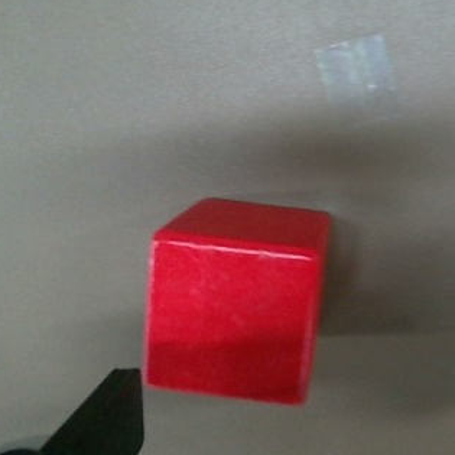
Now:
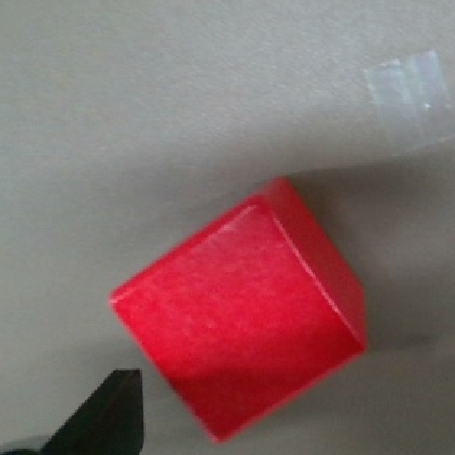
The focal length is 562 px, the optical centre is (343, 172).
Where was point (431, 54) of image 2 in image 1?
[377, 38]
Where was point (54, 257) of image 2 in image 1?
[23, 208]
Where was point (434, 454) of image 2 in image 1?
[364, 405]
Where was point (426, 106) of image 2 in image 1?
[372, 86]
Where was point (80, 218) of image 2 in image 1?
[48, 173]
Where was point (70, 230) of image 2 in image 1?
[39, 184]
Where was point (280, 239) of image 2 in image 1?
moved
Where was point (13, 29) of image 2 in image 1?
out of view
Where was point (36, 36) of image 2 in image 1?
[12, 2]
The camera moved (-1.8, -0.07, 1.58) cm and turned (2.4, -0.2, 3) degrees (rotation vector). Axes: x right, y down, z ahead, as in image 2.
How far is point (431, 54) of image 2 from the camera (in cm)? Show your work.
In image 1: (377, 38)
Lens distortion: small
With the camera's turn undone = (377, 38) rotated by (-2.4, 0.2, -3) degrees = (372, 61)
Shift in x = 372 - 431 = -59 px
Pixels from centre = 372 - 343 = 29 px
Depth = (focal length * move right - pixels from centre * move ahead) / shift = (562 * (-1.8) - 29 * 1.58) / (-59) = (-1011.6 - 45.82) / (-59) = -1057.42 / (-59) = 17.9 cm
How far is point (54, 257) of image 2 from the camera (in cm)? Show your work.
In image 1: (23, 208)
Lens distortion: small
With the camera's turn undone = (23, 208) rotated by (-2.4, 0.2, -3) degrees = (27, 248)
Shift in x = 27 - 54 = -27 px
Pixels from centre = 27 - 343 = -316 px
Depth = (focal length * move right - pixels from centre * move ahead) / shift = (562 * (-1.8) - (-316) * 1.58) / (-27) = (-1011.6 - (-499.28)) / (-27) = -512.32 / (-27) = 19.0 cm
